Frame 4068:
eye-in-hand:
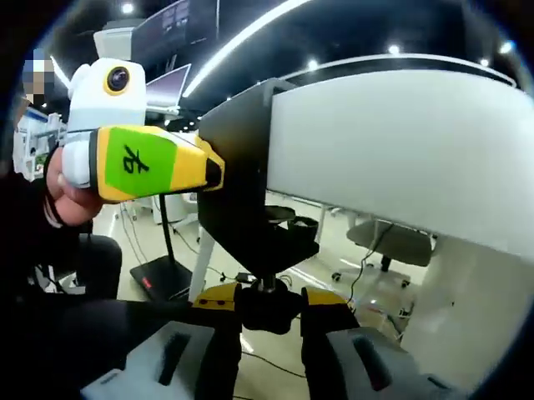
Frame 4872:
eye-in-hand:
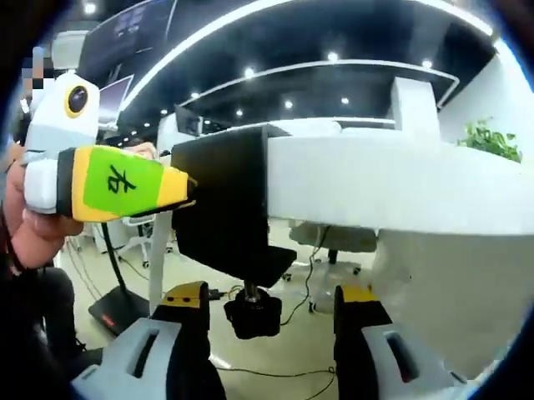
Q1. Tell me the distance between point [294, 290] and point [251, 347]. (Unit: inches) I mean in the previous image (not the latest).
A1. Best guess: 18.7 in.

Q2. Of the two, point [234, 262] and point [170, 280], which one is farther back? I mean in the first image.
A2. Point [234, 262].

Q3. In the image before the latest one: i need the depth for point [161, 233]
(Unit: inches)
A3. The camera is 59.7 in from point [161, 233].

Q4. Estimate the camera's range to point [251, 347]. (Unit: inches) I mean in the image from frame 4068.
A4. Estimated at 21.6 in.

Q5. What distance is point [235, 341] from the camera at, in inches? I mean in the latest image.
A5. It's 23.8 in away.

